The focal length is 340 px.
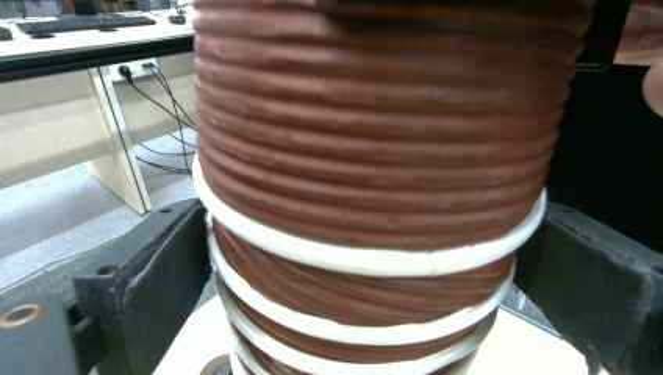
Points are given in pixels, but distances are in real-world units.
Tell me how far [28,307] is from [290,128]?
0.171 ft

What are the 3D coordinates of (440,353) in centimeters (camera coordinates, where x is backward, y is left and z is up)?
(-6.8, -2.2, -3.3)

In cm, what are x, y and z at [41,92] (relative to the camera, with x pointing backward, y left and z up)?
(-104.4, 90.0, 29.6)

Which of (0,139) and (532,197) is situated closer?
(532,197)

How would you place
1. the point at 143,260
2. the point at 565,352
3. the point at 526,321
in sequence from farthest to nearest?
the point at 526,321, the point at 565,352, the point at 143,260

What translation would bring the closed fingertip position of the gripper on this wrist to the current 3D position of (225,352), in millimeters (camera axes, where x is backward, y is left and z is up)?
(-226, 116, -158)

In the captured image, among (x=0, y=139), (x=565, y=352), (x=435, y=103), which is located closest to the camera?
(x=435, y=103)

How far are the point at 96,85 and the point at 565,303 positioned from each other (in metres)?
1.397

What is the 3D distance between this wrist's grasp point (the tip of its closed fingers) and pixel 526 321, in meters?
0.365

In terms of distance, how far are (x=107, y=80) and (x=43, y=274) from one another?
71.2 cm

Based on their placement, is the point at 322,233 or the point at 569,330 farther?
the point at 569,330

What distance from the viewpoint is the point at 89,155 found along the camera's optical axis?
1.220 m

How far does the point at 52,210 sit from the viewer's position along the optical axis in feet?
4.759

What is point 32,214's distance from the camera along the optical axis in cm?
142.0

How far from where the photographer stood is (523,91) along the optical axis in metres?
0.049

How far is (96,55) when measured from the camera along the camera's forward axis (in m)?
0.730

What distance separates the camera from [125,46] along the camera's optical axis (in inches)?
30.04

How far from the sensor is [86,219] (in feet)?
4.634

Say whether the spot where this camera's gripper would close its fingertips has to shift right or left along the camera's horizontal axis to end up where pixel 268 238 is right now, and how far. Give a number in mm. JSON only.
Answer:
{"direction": "left", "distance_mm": 20}

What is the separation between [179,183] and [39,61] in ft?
3.286

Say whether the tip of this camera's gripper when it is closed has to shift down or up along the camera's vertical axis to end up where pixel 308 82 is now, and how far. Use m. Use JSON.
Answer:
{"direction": "up", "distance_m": 0.022}

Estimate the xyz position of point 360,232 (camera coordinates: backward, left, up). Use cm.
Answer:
(-5.3, -0.4, -0.7)

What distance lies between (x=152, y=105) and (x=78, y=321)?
4.718ft

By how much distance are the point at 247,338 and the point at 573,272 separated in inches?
2.79

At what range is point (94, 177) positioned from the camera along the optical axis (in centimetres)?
166.6

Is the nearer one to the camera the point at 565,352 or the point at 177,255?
the point at 177,255

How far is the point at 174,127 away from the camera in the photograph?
1.406 metres
